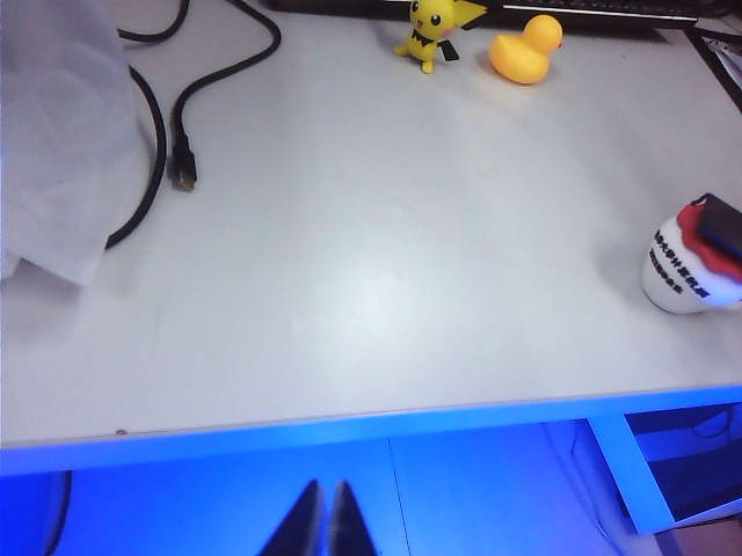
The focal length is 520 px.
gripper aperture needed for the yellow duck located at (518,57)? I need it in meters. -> Looks like 0.035 m.
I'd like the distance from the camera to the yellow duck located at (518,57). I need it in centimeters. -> Close to 39.1 cm.
